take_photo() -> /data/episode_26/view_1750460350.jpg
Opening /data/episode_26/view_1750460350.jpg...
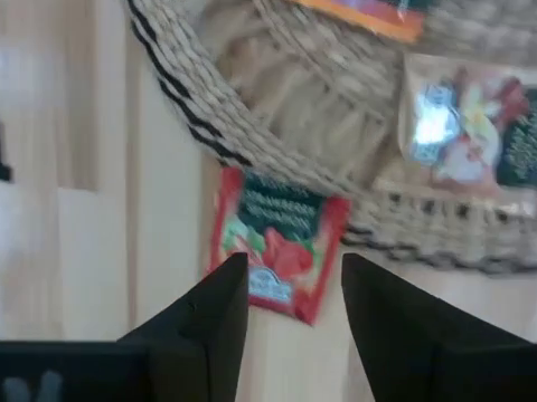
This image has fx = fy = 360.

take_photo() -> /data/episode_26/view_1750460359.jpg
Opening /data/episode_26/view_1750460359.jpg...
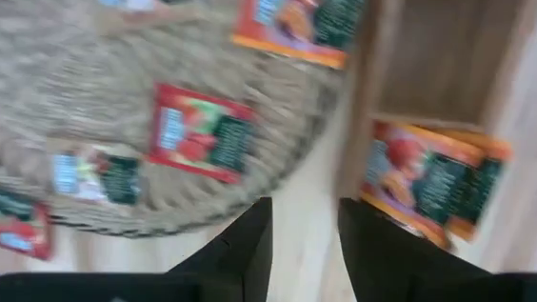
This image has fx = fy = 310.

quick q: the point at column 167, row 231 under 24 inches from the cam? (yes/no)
yes

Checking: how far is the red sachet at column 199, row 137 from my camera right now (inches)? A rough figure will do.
about 9 inches

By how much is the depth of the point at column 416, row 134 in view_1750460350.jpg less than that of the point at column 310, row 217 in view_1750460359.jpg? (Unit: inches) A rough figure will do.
4 inches

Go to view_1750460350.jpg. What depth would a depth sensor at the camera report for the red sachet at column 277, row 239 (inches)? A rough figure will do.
about 7 inches

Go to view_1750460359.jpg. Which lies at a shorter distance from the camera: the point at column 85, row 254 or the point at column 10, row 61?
the point at column 10, row 61

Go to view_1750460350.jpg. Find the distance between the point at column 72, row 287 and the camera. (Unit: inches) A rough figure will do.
about 9 inches

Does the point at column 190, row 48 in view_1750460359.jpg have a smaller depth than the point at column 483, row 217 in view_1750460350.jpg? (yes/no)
no

